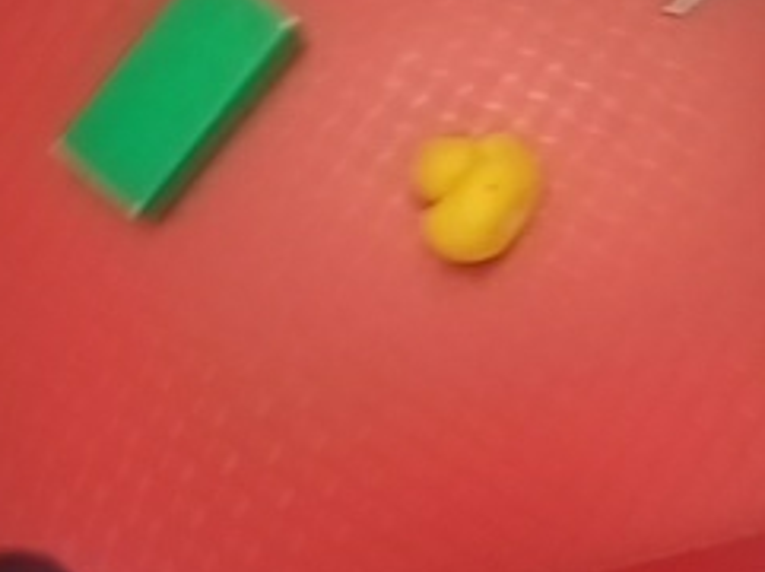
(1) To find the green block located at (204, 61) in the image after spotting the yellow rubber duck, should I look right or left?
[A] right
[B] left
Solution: [B] left
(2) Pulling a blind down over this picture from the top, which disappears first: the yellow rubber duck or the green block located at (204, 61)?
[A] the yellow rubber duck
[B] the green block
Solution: [B] the green block
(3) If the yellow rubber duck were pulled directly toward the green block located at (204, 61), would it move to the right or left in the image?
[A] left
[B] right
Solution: [A] left
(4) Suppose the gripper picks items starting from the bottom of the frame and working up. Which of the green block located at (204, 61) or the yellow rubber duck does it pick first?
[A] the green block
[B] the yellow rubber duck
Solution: [B] the yellow rubber duck
